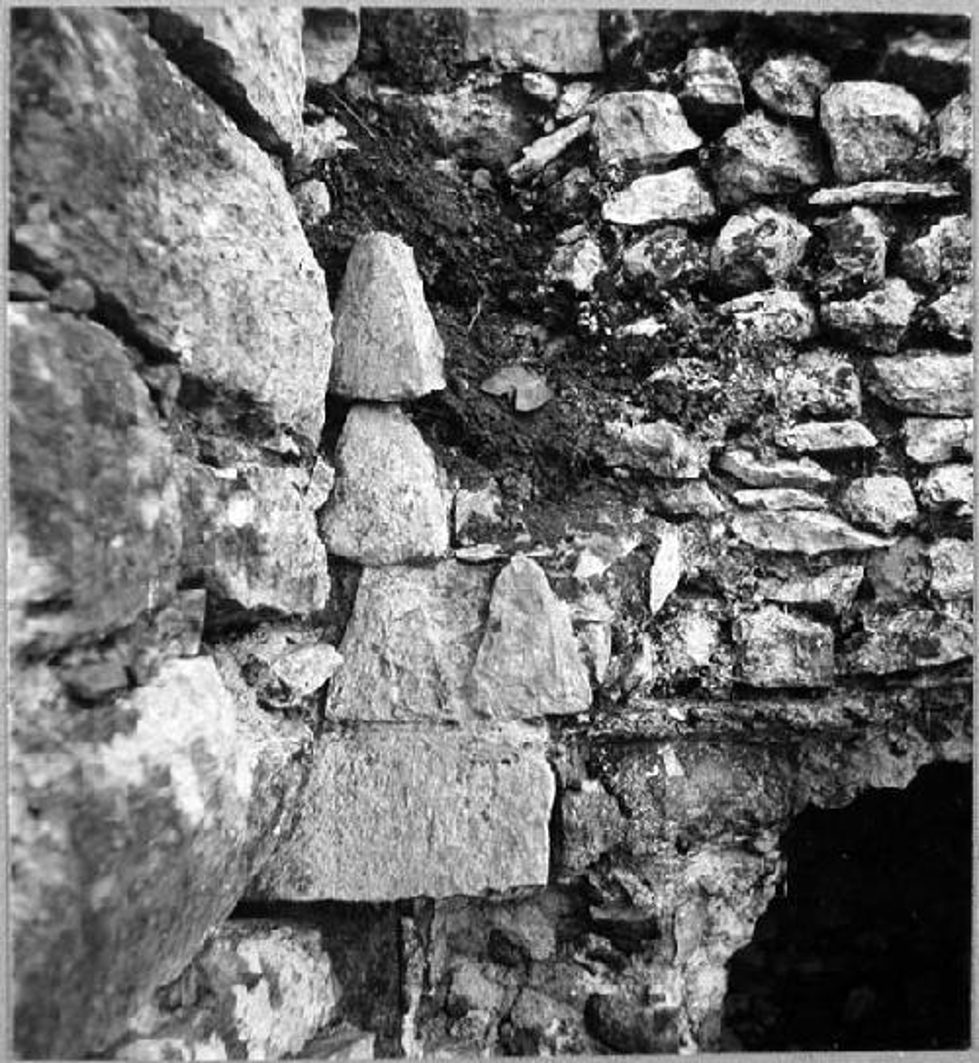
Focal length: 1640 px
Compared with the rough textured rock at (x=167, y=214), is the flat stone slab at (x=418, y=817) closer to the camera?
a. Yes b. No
b
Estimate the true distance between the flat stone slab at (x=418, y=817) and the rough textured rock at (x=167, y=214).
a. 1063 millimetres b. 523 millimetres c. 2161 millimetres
a
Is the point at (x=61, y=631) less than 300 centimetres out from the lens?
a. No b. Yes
b
